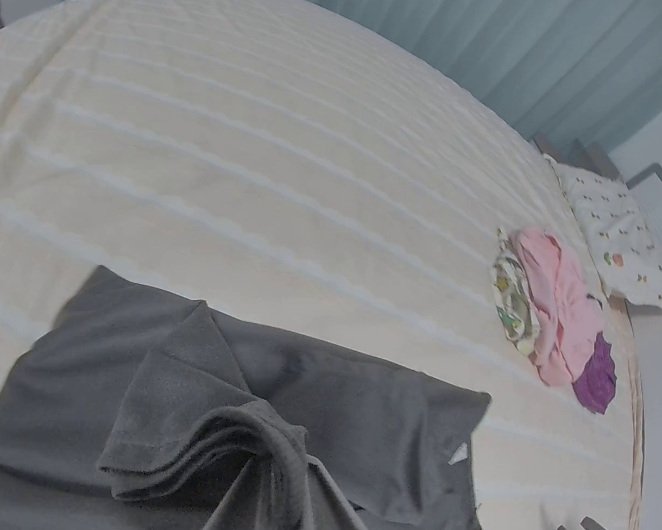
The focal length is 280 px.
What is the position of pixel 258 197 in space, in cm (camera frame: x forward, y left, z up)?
(28.3, 7.2, 7.1)

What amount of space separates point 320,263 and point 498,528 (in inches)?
14.71

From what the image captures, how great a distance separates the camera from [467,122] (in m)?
0.757

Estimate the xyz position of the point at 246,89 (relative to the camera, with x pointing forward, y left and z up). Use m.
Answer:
(0.377, 0.114, 0.262)

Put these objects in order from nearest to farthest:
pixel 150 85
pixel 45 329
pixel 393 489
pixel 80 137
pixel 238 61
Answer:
pixel 45 329 → pixel 393 489 → pixel 80 137 → pixel 150 85 → pixel 238 61

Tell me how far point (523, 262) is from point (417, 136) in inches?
11.66

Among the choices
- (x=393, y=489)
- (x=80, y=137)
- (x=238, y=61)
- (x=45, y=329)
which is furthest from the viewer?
(x=238, y=61)

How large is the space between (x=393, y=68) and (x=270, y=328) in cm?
83.1

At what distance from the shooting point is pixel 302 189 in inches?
12.39

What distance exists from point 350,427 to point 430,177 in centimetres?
40.9

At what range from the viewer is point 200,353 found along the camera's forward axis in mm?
168

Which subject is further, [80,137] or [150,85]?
[150,85]

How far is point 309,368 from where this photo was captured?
0.198m

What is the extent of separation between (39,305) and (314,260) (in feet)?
0.793

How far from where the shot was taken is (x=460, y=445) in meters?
0.237

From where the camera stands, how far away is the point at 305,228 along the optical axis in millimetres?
289

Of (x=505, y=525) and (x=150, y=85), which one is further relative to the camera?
(x=150, y=85)

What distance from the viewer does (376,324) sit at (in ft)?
0.887

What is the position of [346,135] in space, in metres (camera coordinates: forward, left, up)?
(0.414, -0.027, 0.192)

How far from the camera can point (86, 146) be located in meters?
0.224

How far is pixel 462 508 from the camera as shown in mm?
204

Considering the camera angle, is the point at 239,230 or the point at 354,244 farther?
the point at 354,244

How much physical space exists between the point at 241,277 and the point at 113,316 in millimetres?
107
